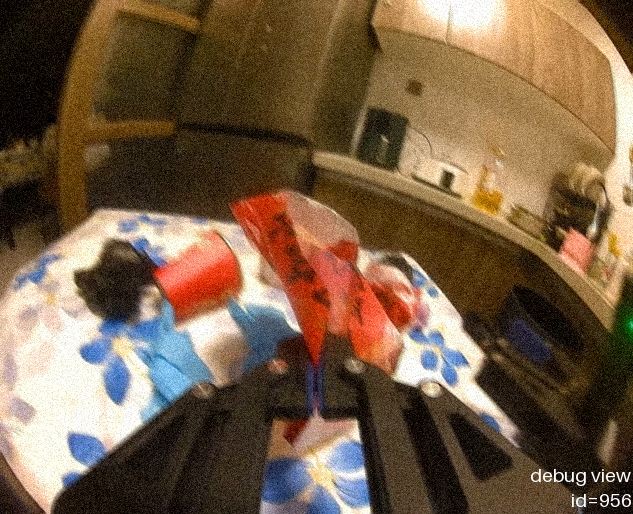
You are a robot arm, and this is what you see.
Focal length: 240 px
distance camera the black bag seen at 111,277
161 millimetres
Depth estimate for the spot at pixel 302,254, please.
96 millimetres
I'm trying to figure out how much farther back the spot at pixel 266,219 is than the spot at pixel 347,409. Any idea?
37 millimetres
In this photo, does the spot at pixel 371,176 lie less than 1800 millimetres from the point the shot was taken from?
yes
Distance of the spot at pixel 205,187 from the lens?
984 millimetres
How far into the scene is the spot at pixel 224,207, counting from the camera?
984 millimetres
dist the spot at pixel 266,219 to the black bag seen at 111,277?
173 millimetres
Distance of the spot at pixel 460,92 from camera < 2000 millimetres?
yes
